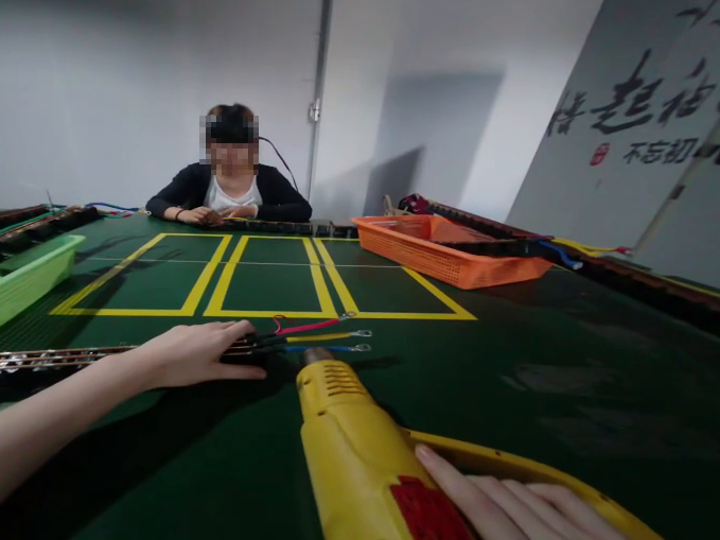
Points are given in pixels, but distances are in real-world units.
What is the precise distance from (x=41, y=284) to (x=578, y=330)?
0.794 metres

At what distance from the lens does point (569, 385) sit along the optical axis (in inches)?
16.47

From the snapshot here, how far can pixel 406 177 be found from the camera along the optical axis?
3.094 m

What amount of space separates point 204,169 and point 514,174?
3.435 meters

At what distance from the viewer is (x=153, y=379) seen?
0.246m

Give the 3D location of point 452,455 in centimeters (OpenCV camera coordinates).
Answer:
(6.1, 17.0, 25.3)

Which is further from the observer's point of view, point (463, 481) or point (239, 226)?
point (239, 226)

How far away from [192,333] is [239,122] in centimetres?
117.1

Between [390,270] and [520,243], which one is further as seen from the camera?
[390,270]

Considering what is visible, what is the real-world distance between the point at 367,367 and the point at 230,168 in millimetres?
1141

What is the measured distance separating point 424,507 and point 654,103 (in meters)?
1.668

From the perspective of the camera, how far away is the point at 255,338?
1.130ft

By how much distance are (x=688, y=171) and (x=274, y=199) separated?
1.175 metres

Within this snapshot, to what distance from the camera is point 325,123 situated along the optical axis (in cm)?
247.0

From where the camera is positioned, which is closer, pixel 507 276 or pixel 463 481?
pixel 463 481

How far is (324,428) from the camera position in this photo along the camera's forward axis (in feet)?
0.750

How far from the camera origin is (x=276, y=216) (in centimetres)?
125.2

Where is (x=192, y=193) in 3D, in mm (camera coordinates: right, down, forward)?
(-649, -396, 1214)

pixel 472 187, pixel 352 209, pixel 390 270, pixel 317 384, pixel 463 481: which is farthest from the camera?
pixel 472 187

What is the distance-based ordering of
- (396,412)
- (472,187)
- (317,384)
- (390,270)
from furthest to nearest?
(472,187), (390,270), (396,412), (317,384)

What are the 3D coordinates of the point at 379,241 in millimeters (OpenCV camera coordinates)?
(36, -88, 819)

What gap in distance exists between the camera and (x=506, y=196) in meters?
3.988

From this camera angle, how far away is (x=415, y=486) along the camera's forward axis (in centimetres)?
17.9
